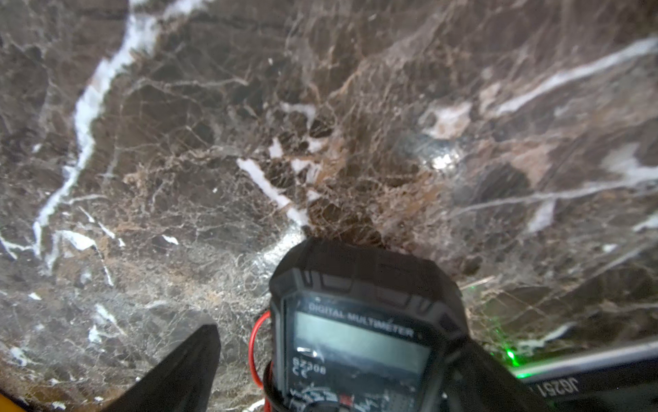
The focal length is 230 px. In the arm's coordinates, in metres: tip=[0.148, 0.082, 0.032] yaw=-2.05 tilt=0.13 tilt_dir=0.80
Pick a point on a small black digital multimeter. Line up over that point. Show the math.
Small black digital multimeter: at (358, 342)
Where the gripper would land: (327, 338)
Gap right in the image: about 0.012 m
Gap up in the image: about 0.014 m
Image right, in the arm's axes = (cos(yaw), sin(yaw)) = (cos(-2.05), sin(-2.05)) = (-0.461, -0.887)
Image up, in the arm's axes = (-sin(yaw), cos(yaw)) = (0.887, -0.461)
Move = gap right * image right + gap up * image up = 0.012 * (-0.461, -0.887) + 0.014 * (0.887, -0.461) = (0.007, -0.017) m
New position = tip + move = (0.148, 0.082) + (0.007, -0.017) = (0.155, 0.065) m
Length of the move = sqrt(0.007^2 + (-0.017)^2) = 0.018 m
Already lined up (within 0.02 m)? 0.018 < 0.02, so yes
